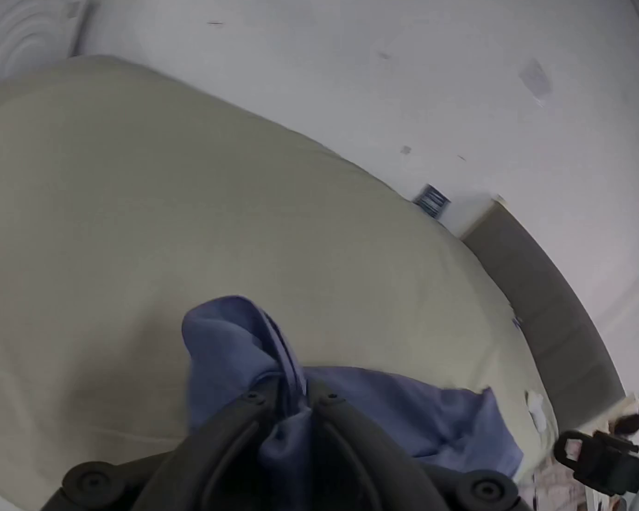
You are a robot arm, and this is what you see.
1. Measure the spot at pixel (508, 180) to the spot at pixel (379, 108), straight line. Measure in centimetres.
Roughly 86.2 cm
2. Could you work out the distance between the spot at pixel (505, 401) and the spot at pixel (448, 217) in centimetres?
Roughly 108.6 cm
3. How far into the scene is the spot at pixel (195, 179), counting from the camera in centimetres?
Roughly 39.1 cm
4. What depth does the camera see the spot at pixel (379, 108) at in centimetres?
Roughly 99.6 cm
